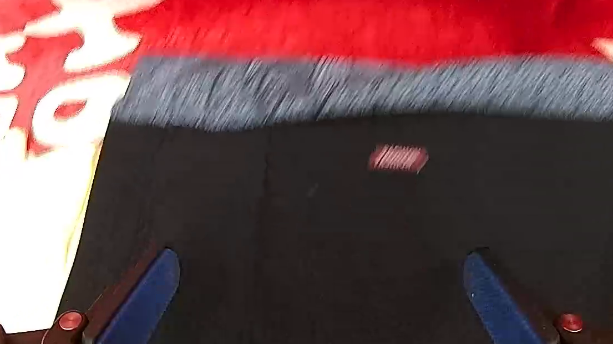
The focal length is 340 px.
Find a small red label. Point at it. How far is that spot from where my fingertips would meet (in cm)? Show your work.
Where the fingertips would meet: pixel (316, 235), depth ~ 13.1 cm
Small red label: pixel (396, 158), depth ~ 15.4 cm
Forward = object depth - fingertip depth = 15.4 - 13.1 = 2.3 cm
Right of the fingertips ~ 3.7 cm
Down from the fingertips ~ -2.9 cm
Distance = sqrt(forward**2 + right**2 + down**2) = sqrt(2.3**2 + 3.7**2 + (-2.9)**2) = 5.2 cm
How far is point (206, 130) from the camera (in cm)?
16.4
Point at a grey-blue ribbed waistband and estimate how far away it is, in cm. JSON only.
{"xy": [427, 90], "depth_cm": 15.3}
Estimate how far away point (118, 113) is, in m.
0.176
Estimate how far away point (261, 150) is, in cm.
16.1
